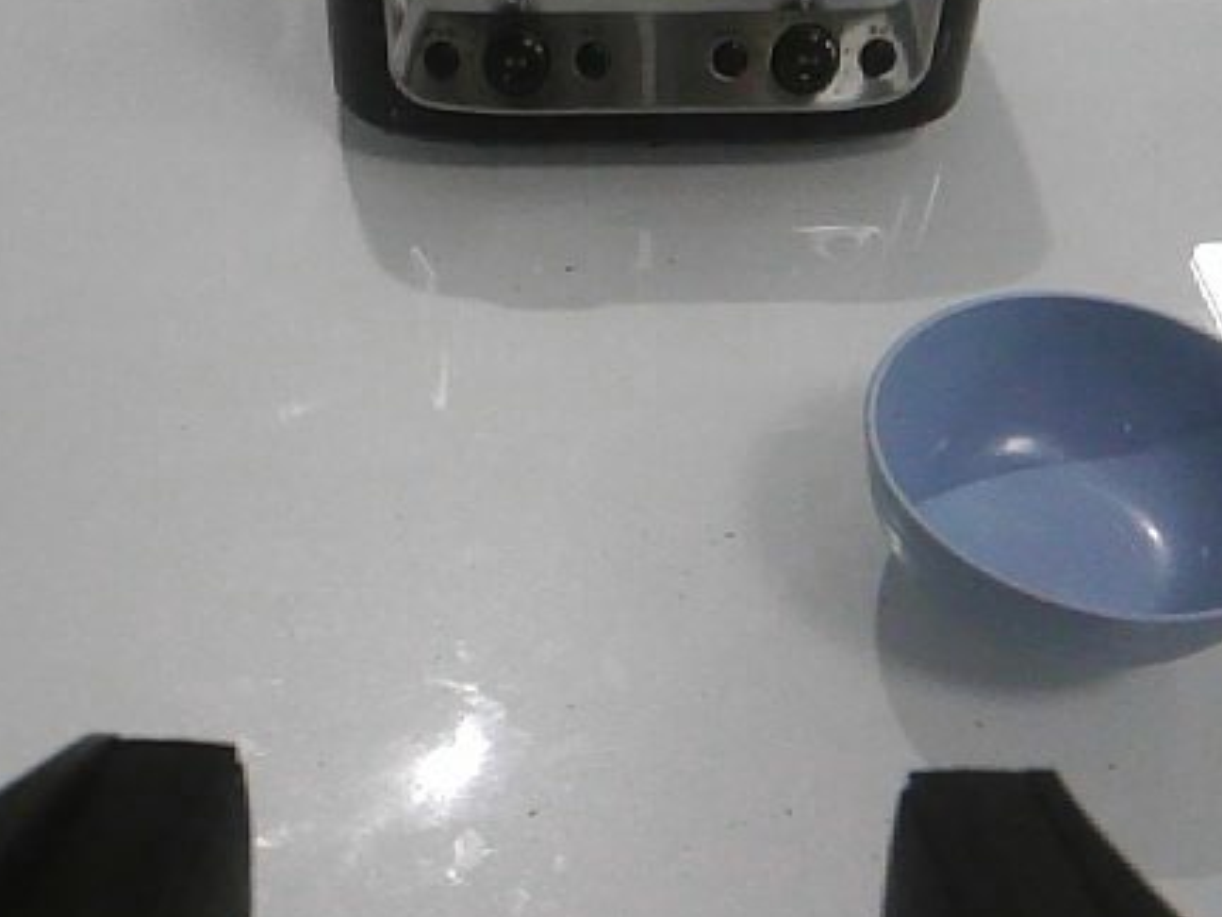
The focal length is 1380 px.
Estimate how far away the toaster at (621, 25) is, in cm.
55.7
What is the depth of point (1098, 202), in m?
0.585
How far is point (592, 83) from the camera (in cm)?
56.1
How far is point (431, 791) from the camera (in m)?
0.392
